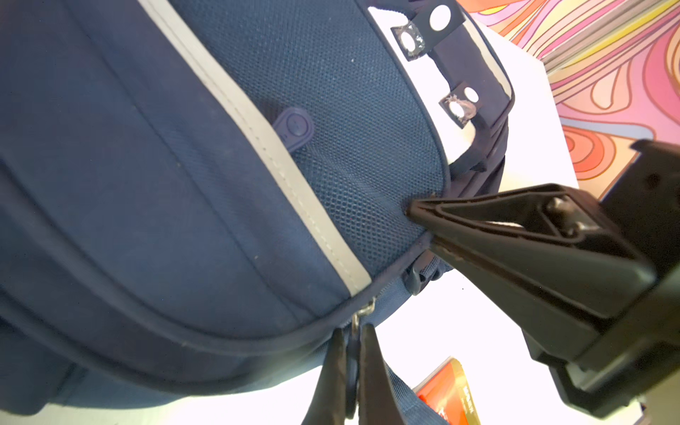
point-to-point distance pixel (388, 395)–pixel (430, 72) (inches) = 7.6
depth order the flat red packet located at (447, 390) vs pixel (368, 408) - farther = flat red packet located at (447, 390)
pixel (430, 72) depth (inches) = 7.0
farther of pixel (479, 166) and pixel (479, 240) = pixel (479, 166)
